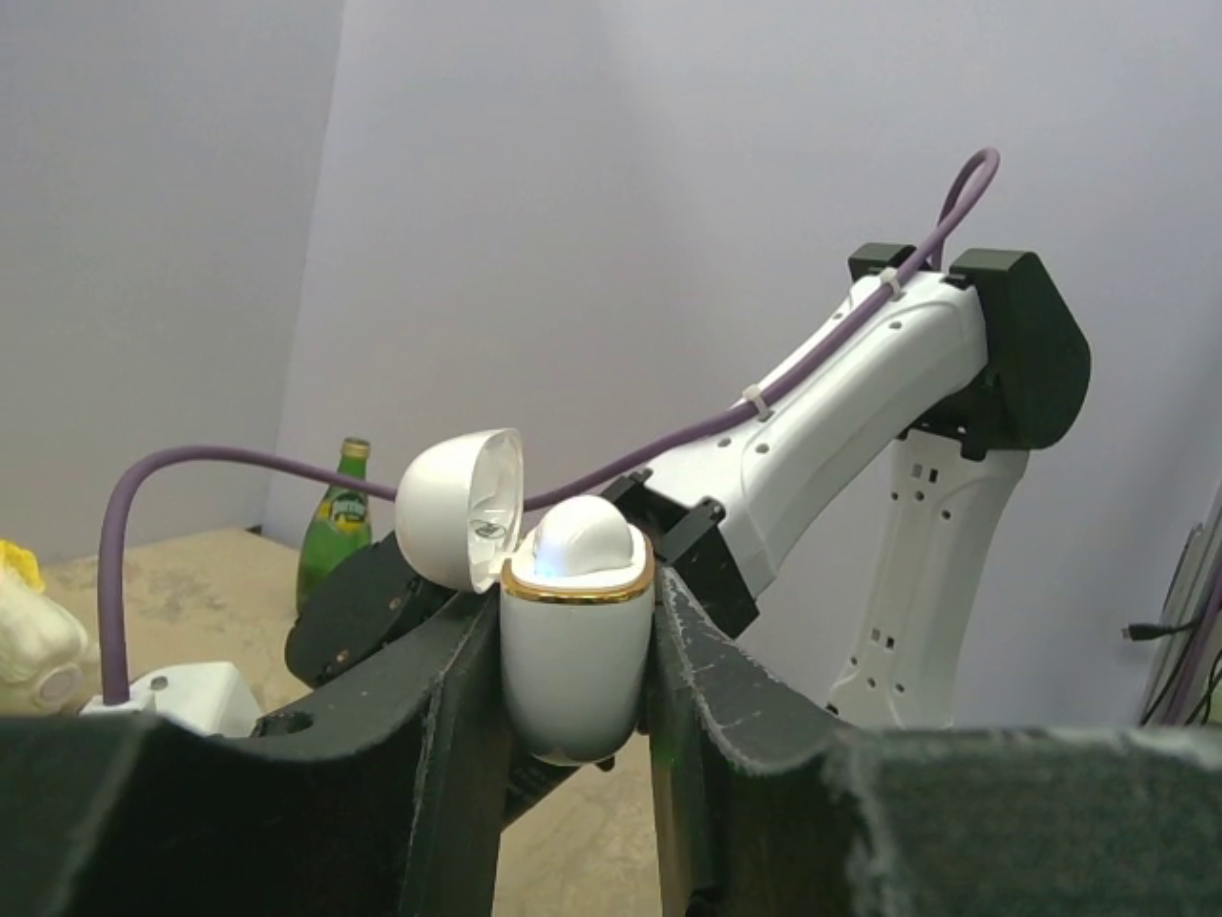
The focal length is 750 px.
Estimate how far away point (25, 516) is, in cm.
69.6
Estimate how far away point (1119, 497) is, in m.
0.684
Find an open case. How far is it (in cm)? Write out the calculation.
Pixel: (571, 650)
Opposite edges: (458, 437), (634, 721)
Apparent size = √((634 - 458)² + (721 - 437)²) = 334 px
Physical size ≈ 4.9 cm
Distance = focal length × physical size / apparent size = 750 × 4.9 / 334 = 11.0 cm
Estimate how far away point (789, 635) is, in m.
0.799
